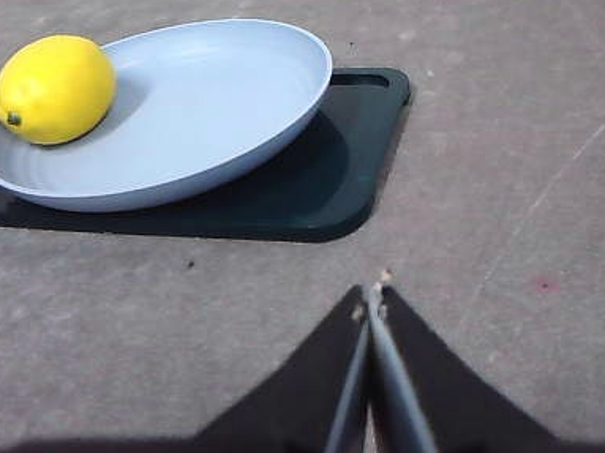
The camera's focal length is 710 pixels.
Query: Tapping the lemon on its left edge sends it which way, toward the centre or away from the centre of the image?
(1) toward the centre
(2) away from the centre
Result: 1
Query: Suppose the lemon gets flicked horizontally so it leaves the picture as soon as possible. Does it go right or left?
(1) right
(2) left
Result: 2
